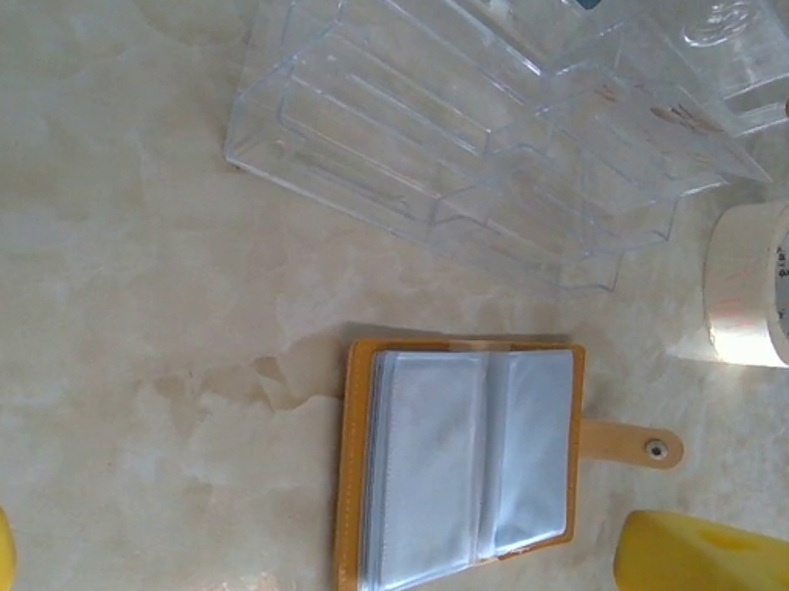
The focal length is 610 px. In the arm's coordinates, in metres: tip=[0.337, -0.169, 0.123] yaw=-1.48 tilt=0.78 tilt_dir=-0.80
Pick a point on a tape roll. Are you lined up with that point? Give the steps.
Tape roll: at (763, 282)
Going straight down, the gripper lands at: (90, 432)
Offset right in the image ≈ 0.414 m
Offset up in the image ≈ 0.060 m
Image right, in the arm's axes = (cos(yaw), sin(yaw)) = (cos(-1.48), sin(-1.48)) = (0.091, -0.996)
Image up, in the arm's axes = (-sin(yaw), cos(yaw)) = (0.996, 0.091)
Move = offset right * image right + offset up * image up = 0.414 * (0.091, -0.996) + 0.060 * (0.996, 0.091) = (0.097, -0.407) m
New position = tip + move = (0.337, -0.169) + (0.097, -0.407) = (0.434, -0.576) m
Length of the move = sqrt(0.097^2 + (-0.407)^2) = 0.418 m
Lined up (within 0.02 m)? 0.418 >= 0.02, so no
